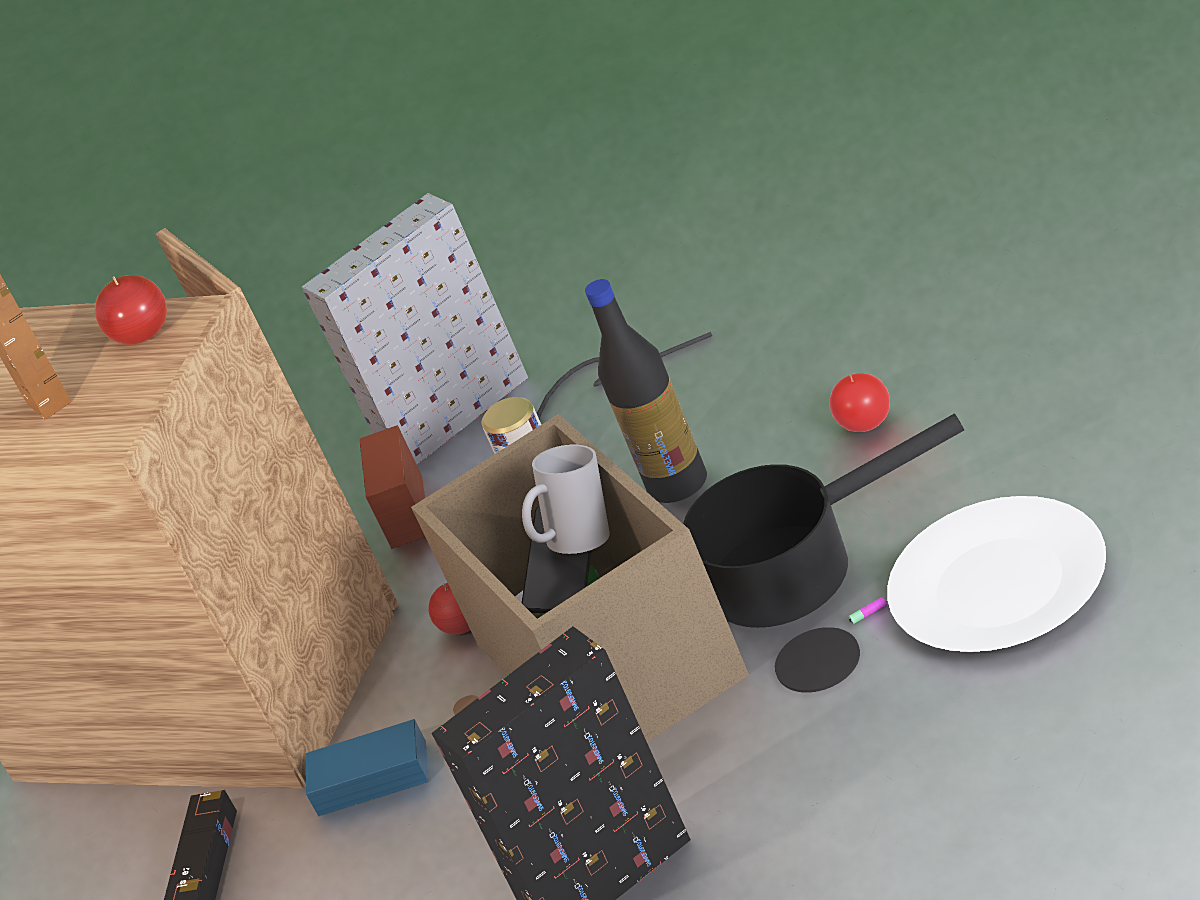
### how far away is the mug @ (x=567, y=500) from the camera in this shot
326 cm.

### Guess how far the spot at pixel (x=747, y=496) is from the lens.
342 cm.

### How far back from the lens is the box @ (x=392, y=485)?
361 cm.

### Guess how far the coaster @ (x=817, y=659) is from the lens.
326 cm.

